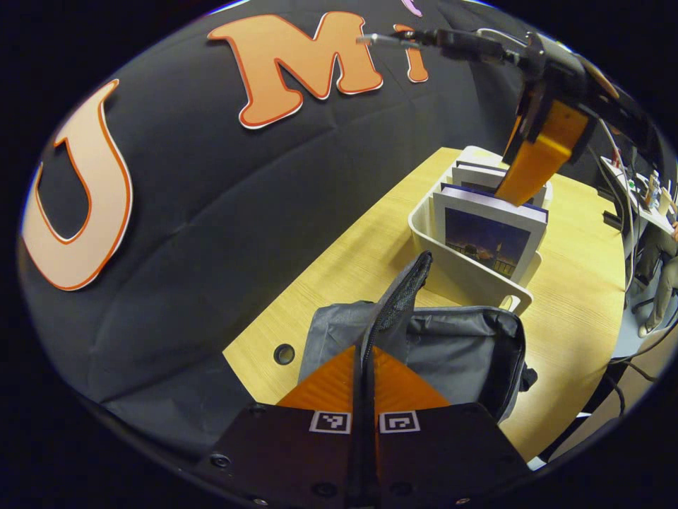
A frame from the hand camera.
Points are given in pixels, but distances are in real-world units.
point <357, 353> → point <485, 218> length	9.7 inches
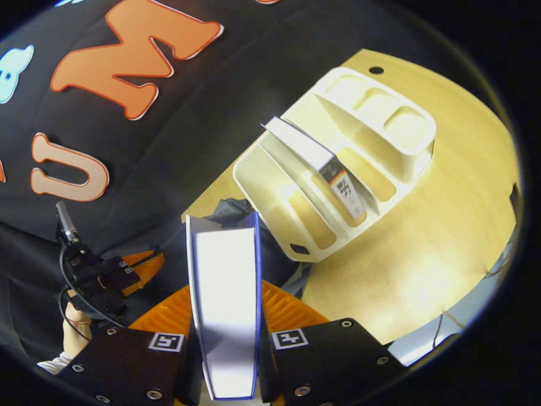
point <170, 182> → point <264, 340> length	24.4 inches
